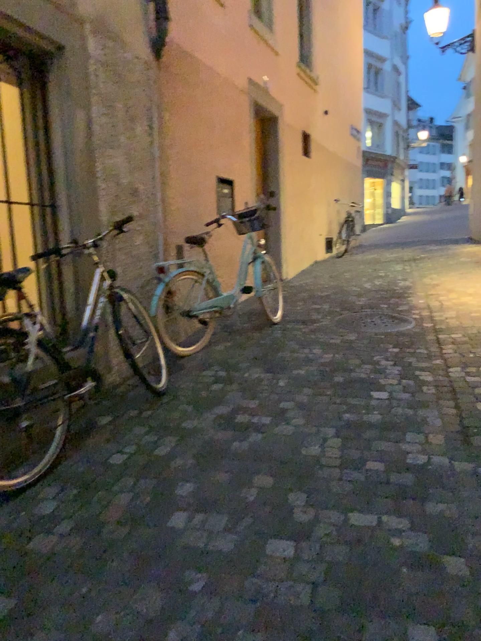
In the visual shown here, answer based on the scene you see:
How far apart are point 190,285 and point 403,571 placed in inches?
110

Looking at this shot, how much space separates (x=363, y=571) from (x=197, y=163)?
385 cm

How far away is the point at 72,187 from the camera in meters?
3.10

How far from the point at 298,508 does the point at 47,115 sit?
2.43 metres

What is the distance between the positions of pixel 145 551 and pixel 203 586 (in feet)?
0.93

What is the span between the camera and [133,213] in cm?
370

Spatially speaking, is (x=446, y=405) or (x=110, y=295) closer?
(x=446, y=405)

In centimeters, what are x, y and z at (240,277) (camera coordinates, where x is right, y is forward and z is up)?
(1, 445, 30)

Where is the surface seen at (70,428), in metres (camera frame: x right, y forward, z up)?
(-0.91, 2.85, -0.62)

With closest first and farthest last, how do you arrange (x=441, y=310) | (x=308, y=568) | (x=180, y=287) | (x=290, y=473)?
(x=308, y=568)
(x=290, y=473)
(x=180, y=287)
(x=441, y=310)

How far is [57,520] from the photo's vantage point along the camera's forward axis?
6.82 feet

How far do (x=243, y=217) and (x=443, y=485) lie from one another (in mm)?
3245

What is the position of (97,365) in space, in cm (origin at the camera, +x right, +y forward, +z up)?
(-89, 333, -33)

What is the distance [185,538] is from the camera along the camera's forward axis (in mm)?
1912

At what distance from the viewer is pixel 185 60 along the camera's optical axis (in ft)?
14.6

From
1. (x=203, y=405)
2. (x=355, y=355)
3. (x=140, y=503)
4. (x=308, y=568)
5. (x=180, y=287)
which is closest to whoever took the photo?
(x=308, y=568)

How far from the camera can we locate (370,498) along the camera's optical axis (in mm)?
2076

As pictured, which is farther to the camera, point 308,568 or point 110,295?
point 110,295

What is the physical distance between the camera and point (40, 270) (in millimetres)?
3080

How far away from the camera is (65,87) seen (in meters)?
3.03

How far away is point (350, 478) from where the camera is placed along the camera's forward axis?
2.23 metres

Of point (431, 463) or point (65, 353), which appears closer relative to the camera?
point (431, 463)

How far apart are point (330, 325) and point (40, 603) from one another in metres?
3.36
